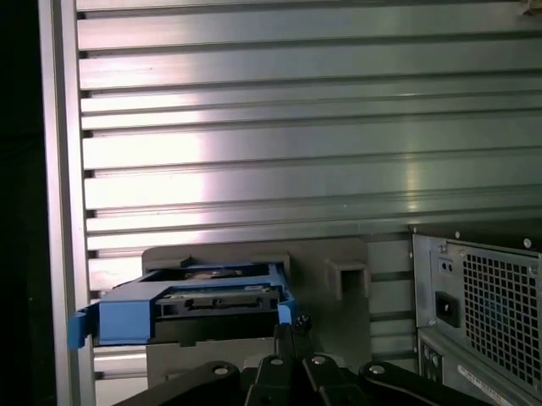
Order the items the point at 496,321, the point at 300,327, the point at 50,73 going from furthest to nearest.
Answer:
the point at 50,73, the point at 496,321, the point at 300,327

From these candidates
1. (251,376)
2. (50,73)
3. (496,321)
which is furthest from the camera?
(50,73)

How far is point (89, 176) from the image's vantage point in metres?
0.330

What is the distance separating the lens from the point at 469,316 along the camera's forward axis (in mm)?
259

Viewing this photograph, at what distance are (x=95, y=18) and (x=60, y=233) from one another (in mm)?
218

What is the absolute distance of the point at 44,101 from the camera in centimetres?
32.8

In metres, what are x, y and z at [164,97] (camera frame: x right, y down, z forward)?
(-0.106, -0.108, 0.331)

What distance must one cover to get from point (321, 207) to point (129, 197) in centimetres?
18.9

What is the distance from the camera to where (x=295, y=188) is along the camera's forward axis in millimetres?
333

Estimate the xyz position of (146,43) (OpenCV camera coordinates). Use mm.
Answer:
(-125, -163, 331)

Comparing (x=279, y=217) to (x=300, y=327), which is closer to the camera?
(x=300, y=327)

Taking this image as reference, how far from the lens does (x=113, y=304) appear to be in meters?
0.171

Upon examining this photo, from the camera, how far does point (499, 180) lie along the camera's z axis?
0.337m

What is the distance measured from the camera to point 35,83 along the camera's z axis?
3.715 ft

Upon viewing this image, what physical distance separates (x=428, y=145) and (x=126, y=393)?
388mm

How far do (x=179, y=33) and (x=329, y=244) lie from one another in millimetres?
256

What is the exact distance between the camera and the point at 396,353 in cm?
33.2

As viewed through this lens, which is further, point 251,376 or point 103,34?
point 103,34

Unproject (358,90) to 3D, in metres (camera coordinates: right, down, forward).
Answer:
(0.088, -0.116, 0.335)

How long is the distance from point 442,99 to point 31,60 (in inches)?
52.58

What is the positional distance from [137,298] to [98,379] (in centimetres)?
21.4

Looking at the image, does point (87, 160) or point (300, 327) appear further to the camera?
point (87, 160)

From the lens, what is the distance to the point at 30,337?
1.119 metres
